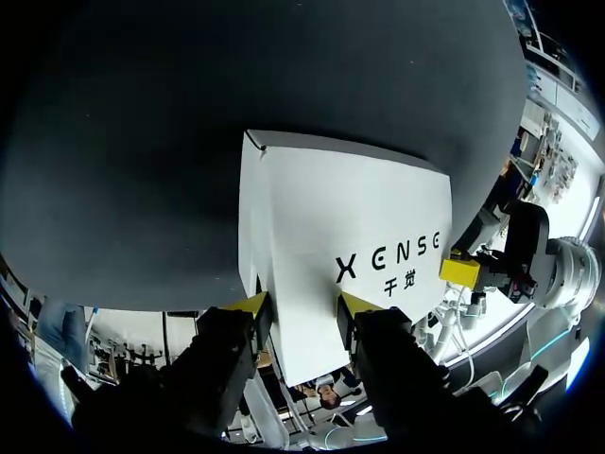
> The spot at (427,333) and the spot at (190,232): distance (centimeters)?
about 183.1 cm
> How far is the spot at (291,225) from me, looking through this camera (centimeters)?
about 9.8 cm
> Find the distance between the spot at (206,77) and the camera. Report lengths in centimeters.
about 8.0 cm
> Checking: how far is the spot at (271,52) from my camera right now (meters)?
about 0.084 m
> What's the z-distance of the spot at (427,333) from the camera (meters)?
about 1.249 m
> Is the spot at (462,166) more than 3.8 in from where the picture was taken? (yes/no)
yes
